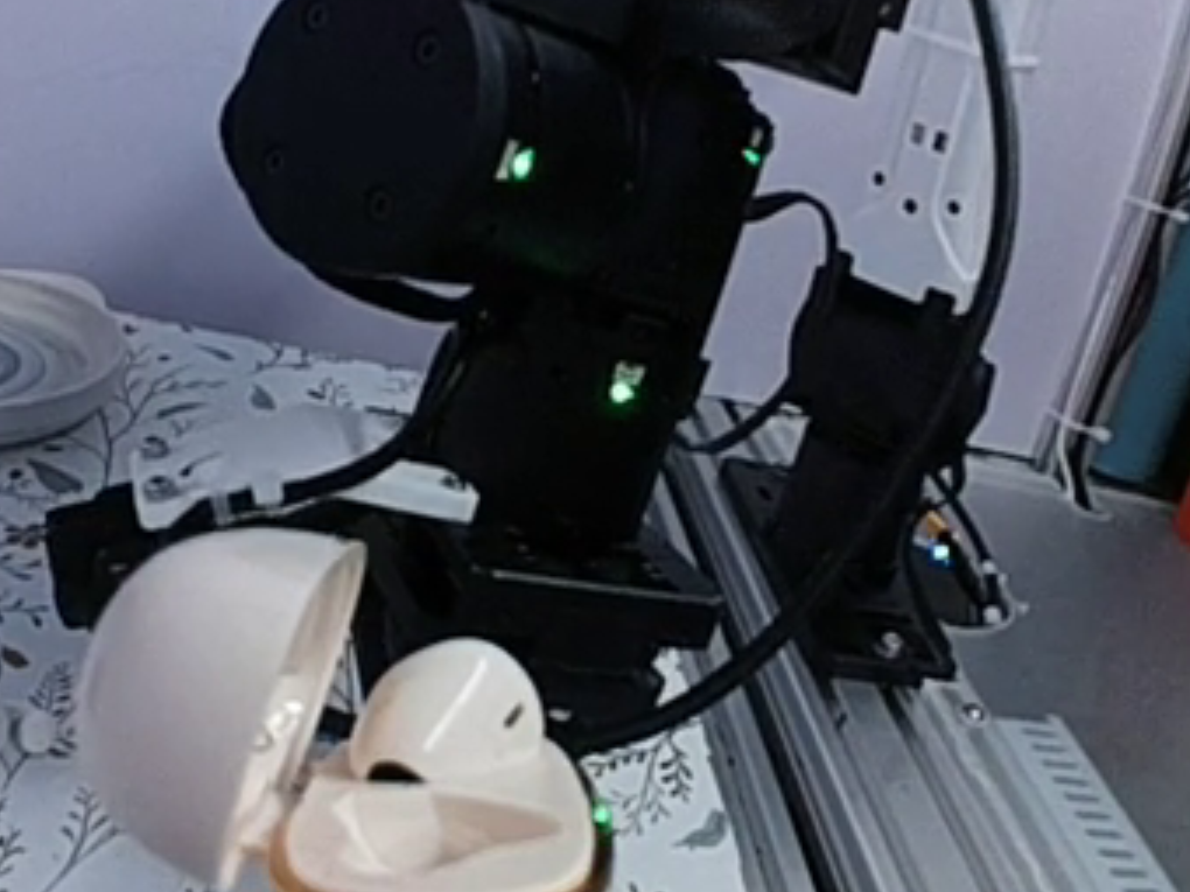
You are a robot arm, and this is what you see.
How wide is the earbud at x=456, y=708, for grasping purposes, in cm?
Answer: 1.4 centimetres
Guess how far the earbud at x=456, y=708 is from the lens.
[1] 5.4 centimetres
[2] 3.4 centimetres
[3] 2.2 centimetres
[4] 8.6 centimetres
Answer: 4
